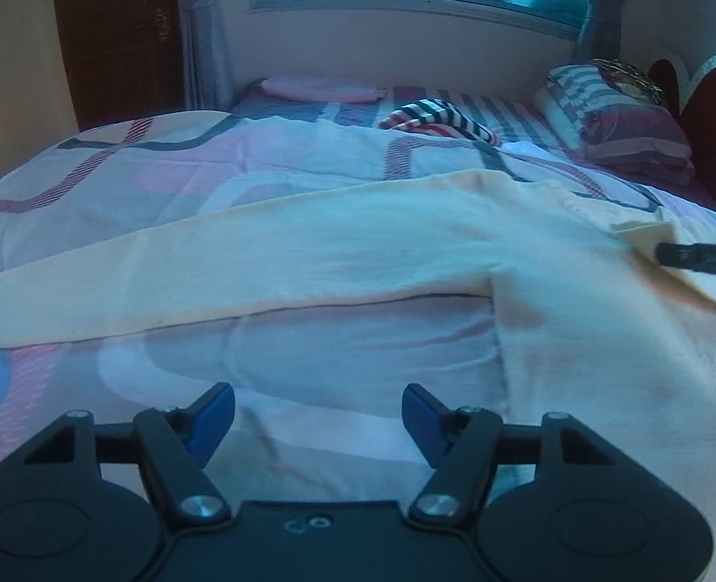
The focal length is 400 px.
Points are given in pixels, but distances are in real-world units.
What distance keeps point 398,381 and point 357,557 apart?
0.15 m

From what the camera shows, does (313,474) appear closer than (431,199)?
Yes

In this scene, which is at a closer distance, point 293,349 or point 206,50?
point 293,349

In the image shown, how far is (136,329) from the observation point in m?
0.20

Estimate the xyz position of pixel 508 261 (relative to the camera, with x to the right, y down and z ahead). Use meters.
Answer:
(0.105, -0.021, 0.266)

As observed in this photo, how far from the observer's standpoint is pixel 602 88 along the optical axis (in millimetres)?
1148

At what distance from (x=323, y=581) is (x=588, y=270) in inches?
11.44

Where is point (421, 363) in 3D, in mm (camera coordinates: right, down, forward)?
(33, 37, 204)

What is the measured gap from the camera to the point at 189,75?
61.86 inches

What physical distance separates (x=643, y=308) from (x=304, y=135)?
1.270 ft

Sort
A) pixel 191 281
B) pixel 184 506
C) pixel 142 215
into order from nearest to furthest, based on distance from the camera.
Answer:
pixel 184 506 < pixel 191 281 < pixel 142 215

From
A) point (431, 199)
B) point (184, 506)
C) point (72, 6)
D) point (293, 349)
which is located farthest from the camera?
point (72, 6)

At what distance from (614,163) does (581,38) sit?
0.81 meters

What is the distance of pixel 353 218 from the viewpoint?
11.98 inches

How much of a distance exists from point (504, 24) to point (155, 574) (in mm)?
2024

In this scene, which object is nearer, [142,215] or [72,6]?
[142,215]

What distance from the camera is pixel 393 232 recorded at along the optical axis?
0.29m

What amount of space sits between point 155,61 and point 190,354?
2075mm

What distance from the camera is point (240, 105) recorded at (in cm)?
142.8

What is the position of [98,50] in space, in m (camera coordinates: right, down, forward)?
(-1.373, -1.335, 1.560)

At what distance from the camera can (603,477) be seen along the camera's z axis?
0.06 metres

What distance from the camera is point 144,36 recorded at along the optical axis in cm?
152.2

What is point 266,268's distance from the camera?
0.25 meters
